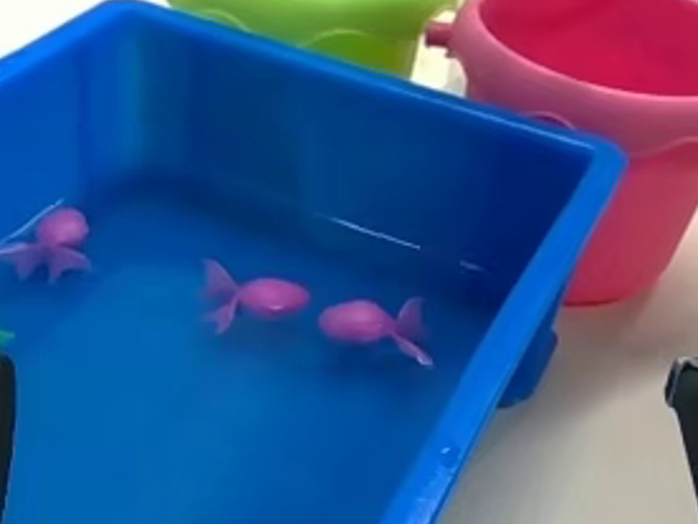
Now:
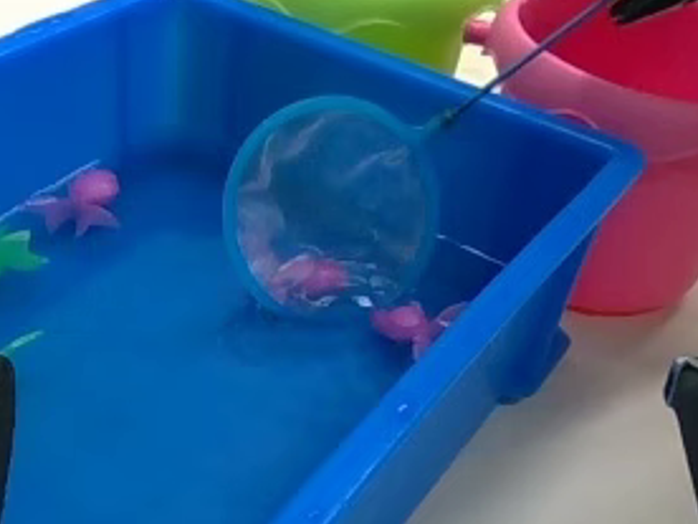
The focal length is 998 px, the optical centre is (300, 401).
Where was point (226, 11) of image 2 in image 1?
[184, 31]
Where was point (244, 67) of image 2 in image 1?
[205, 88]
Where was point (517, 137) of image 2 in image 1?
[496, 144]
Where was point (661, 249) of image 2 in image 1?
[638, 240]
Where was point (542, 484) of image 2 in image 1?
[552, 489]
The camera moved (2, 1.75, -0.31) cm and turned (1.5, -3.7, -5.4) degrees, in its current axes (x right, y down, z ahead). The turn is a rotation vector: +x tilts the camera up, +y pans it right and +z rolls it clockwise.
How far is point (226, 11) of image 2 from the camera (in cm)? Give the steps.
In image 1: (184, 31)
Lens distortion: small
With the camera's turn undone = (184, 31) rotated by (-1.5, 3.7, 5.4) degrees = (283, 56)
Disparity in x = 283 - 226 = 57 px
Pixels from centre = 283 - 300 = -17 px
Depth = (focal length * move right - pixels from centre * move ahead) / disparity = (998 * 2 - (-17) * (-0.31)) / 57 = (1996 - 5.27) / 57 = 1990.73 / 57 = 34.9 cm
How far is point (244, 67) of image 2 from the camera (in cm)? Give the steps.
In image 1: (205, 88)
Lens distortion: small
With the camera's turn undone = (205, 88) rotated by (-1.5, 3.7, 5.4) degrees = (298, 113)
Disparity in x = 298 - 244 = 54 px
Pixels from centre = 298 - 300 = -2 px
Depth = (focal length * move right - pixels from centre * move ahead) / disparity = (998 * 2 - (-2) * (-0.31)) / 54 = (1996 - 0.62) / 54 = 1995.38 / 54 = 37.0 cm
